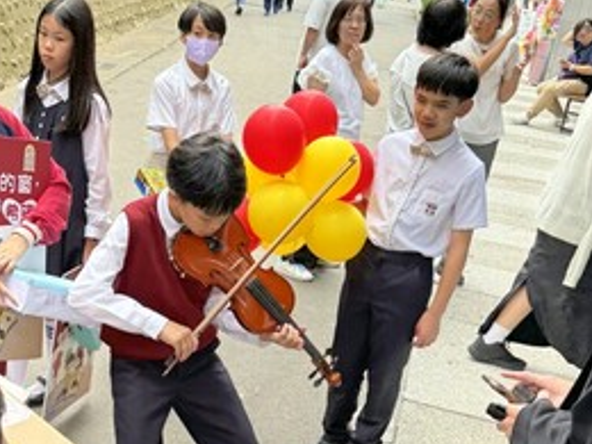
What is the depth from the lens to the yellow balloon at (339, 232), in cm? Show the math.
Opposite edges: (336, 201), (336, 263)
True size parallel to the image plane ≈ 23.1 cm
Size in the image = 263 − 201 = 62 px
Focal length ≈ 860 px
Depth = focal length × true size ÷ size in the image = 860 × 23.1 ÷ 62 = 320.4 cm
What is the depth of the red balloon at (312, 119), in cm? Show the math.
Opposite edges: (302, 90), (328, 136)
True size parallel to the image plane ≈ 21.1 cm
Size in the image = √((328 − 302)² + (136 − 90)²) = 53 px
Depth = focal length × true size ÷ size in the image = 860 × 21.1 ÷ 53 = 342.4 cm
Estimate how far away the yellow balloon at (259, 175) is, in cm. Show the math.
Opposite edges: (246, 178), (280, 178)
True size parallel to the image plane ≈ 13.0 cm
Size in the image = 280 − 246 = 34 px
Depth = focal length × true size ÷ size in the image = 860 × 13.0 ÷ 34 = 328.8 cm
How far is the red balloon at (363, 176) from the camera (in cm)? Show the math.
Opposite edges: (362, 142), (350, 201)
True size parallel to the image plane ≈ 23.9 cm
Size in the image = √((362 − 350)² + (201 − 142)²) = 60 px
Depth = focal length × true size ÷ size in the image = 860 × 23.9 ÷ 60 = 342.6 cm
